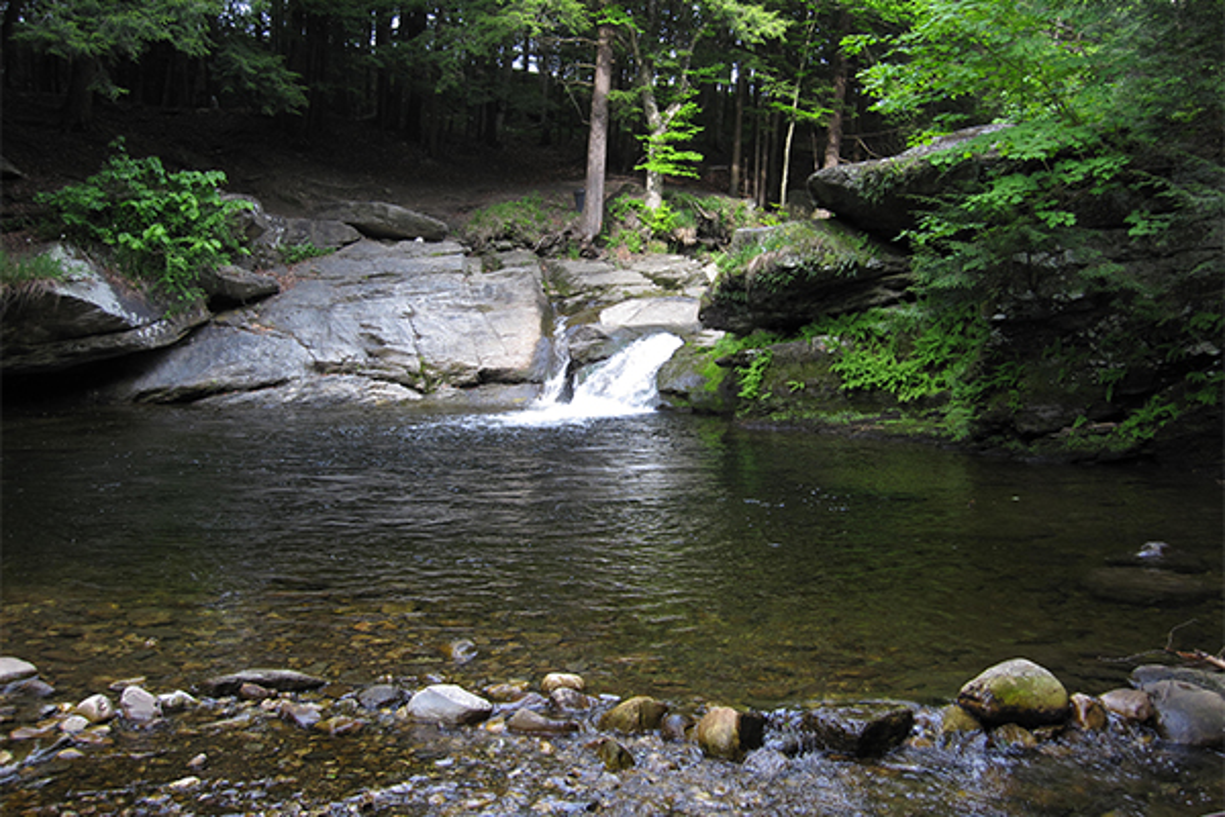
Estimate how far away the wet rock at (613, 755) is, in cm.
277.9
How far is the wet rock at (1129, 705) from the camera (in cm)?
308.8
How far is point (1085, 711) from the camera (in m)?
3.051
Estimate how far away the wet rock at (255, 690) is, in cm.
316.6
